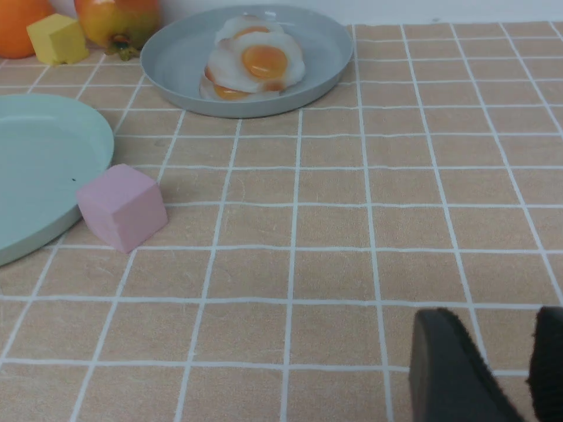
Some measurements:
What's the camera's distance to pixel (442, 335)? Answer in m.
It's 0.098 metres away.
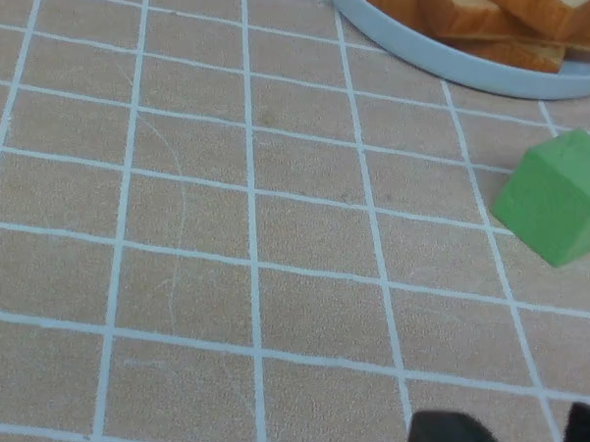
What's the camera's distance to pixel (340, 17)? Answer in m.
It's 0.454 metres away.
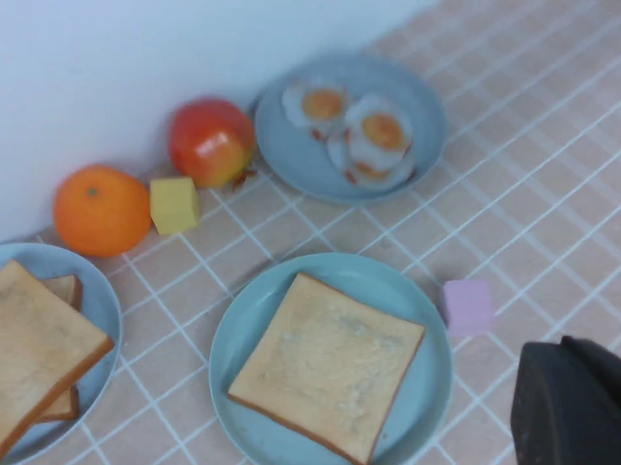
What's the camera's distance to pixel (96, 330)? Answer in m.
It's 0.439 metres away.
